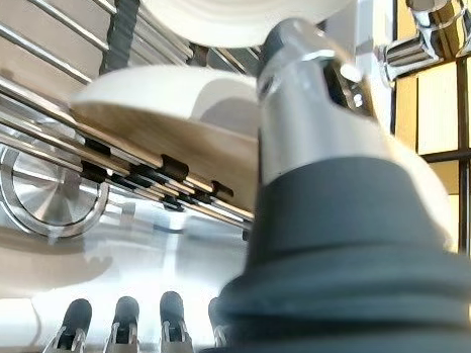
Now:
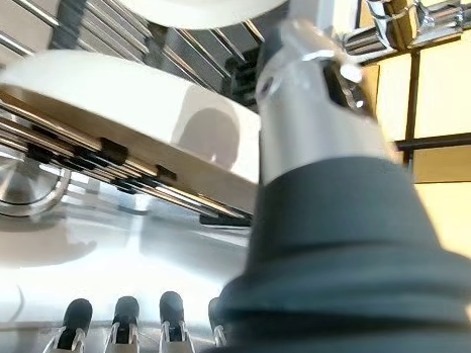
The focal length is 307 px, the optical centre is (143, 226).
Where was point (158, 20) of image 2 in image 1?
[197, 40]
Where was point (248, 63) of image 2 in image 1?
hidden
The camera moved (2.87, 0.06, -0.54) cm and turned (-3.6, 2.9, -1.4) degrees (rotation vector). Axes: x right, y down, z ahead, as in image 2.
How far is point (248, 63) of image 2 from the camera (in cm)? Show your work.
Match in image 1: hidden, so can't triangulate
Depth: about 34.2 cm
